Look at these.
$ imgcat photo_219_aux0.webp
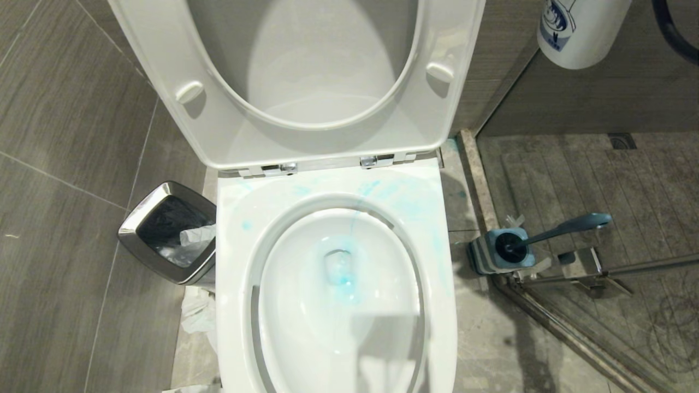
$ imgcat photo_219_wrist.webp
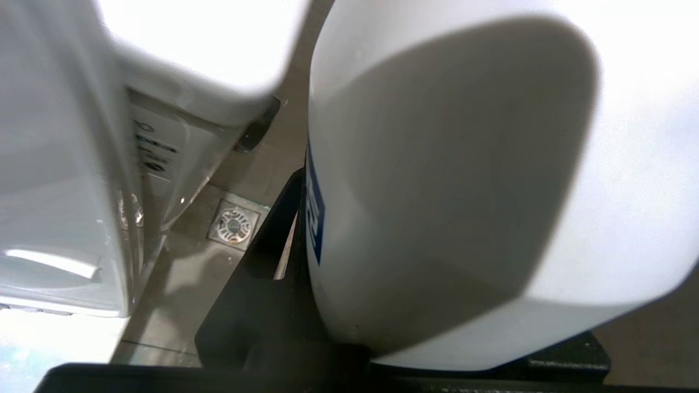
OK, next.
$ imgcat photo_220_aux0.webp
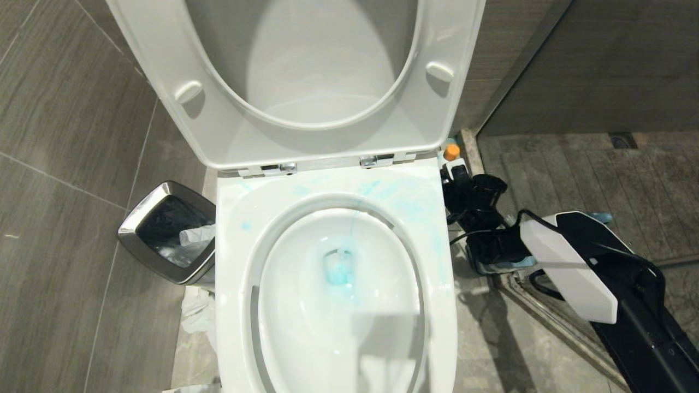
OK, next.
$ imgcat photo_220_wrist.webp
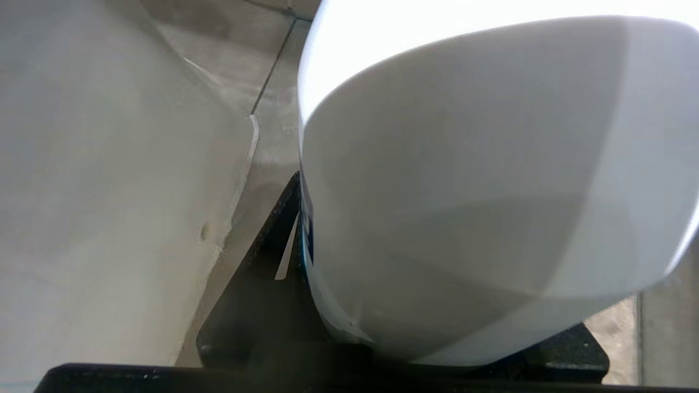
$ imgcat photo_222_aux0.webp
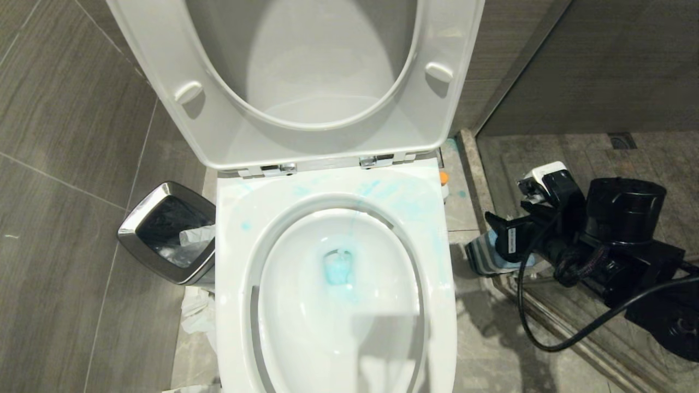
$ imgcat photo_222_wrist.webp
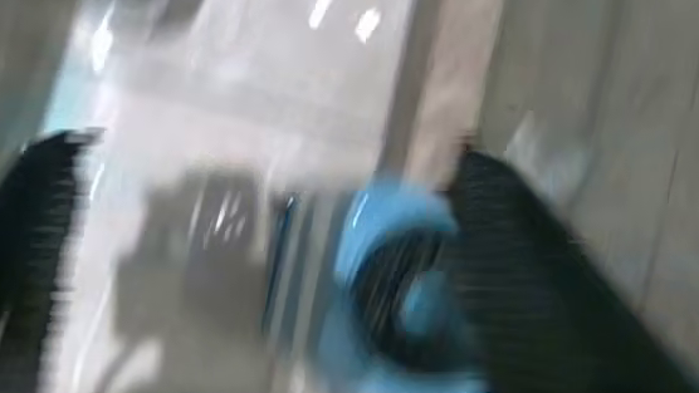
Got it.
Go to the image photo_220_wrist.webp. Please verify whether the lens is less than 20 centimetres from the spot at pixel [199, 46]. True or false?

false

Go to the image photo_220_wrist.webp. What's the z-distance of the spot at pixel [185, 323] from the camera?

around 29.8 centimetres

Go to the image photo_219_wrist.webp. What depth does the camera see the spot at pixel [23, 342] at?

around 32.1 centimetres

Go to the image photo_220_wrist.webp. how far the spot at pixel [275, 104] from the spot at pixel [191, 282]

around 19.7 centimetres

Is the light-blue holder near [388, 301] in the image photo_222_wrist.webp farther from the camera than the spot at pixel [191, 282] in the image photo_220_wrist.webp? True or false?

true

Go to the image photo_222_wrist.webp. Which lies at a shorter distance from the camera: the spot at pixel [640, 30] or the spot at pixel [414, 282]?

the spot at pixel [414, 282]

